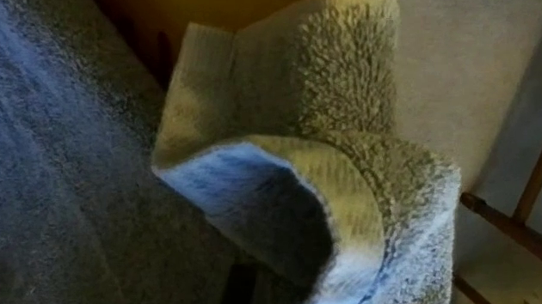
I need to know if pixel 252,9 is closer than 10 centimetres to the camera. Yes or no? no
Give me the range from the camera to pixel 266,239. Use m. 0.197 metres
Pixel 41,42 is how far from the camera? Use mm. 336 millimetres
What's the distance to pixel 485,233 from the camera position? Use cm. 132.7 centimetres
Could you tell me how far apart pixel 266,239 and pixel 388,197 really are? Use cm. 4.4 centimetres
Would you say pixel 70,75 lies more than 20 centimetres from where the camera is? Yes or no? yes
